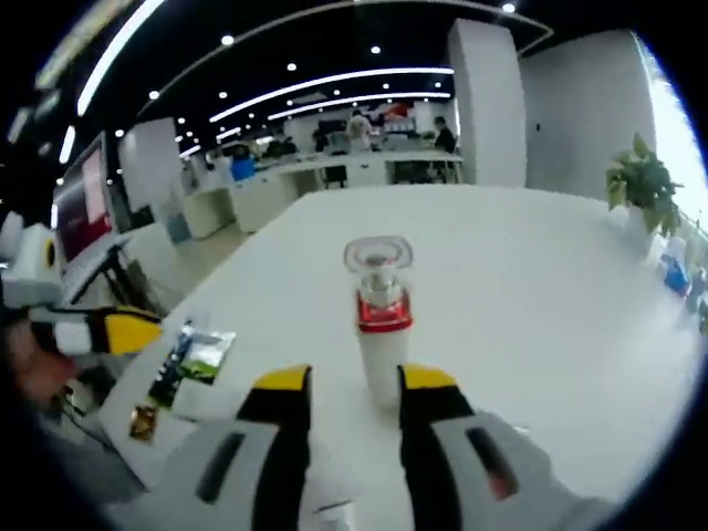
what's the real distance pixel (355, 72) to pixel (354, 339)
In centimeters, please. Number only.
516.6
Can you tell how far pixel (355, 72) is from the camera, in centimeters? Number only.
353.3
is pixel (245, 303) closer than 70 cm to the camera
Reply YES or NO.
YES
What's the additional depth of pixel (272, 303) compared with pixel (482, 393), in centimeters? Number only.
18.4
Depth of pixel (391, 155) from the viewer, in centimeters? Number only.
242.0
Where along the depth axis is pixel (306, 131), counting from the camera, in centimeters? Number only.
487.9
